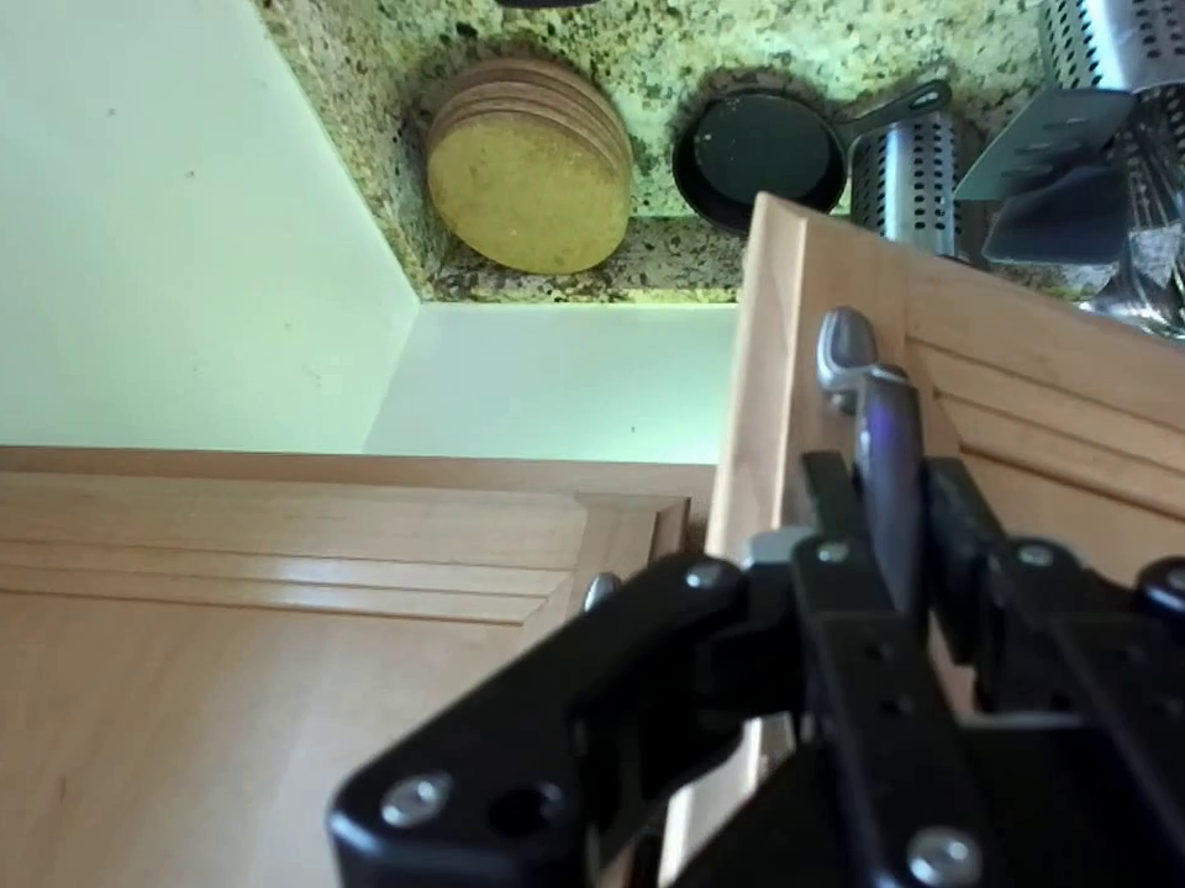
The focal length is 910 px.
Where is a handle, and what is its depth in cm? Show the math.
Location: (928, 96)
Endpoints: (840, 141), (950, 86)
Size in pixels = √((950 − 840)² + (141 − 86)²) = 123 px
Physical size ≈ 10.3 cm
Depth = focal length × physical size ÷ size in pixels = 910 × 10.3 ÷ 123 = 76.2 cm
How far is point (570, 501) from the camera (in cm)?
36.6
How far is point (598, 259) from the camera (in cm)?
85.5
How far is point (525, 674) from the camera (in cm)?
10.0
